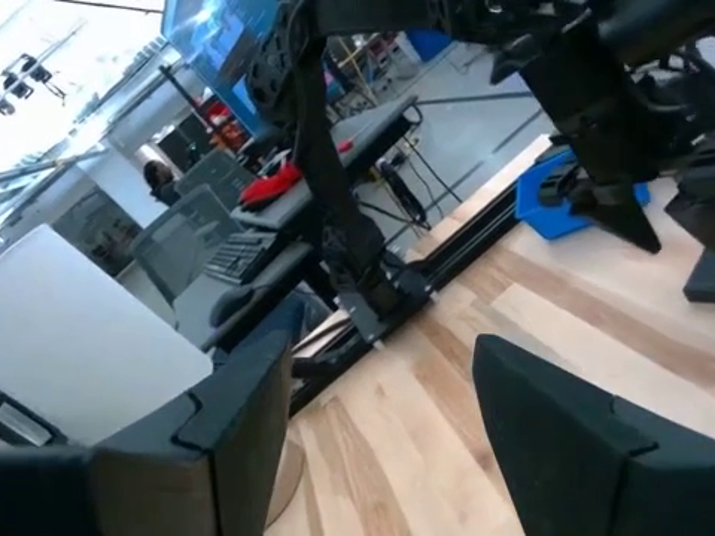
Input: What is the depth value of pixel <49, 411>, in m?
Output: 0.46 m.
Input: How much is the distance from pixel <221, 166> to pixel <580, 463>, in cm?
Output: 334 cm.
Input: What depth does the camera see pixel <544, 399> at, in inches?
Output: 3 in.
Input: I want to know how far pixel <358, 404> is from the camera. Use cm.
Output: 65 cm.
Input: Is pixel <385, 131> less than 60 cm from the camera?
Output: No.
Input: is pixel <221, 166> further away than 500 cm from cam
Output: No.
